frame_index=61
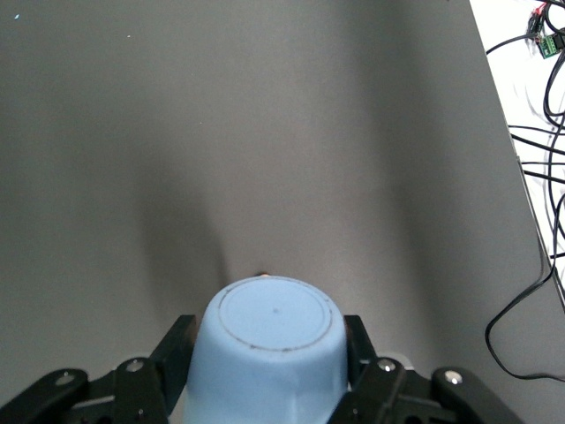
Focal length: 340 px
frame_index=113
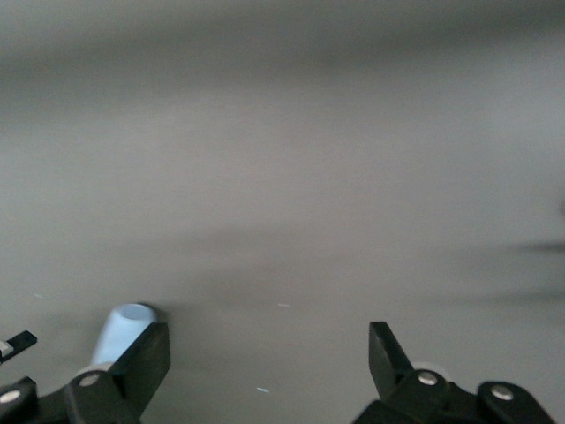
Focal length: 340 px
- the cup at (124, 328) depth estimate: 50 centimeters.
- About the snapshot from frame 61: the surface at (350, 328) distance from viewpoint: 14 centimeters.
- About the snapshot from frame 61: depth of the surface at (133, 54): 47 centimeters.
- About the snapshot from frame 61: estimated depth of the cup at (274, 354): 11 centimeters.
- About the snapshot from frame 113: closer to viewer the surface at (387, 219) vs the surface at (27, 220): The surface at (387, 219).
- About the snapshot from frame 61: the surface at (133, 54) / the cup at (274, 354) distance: 49 centimeters.
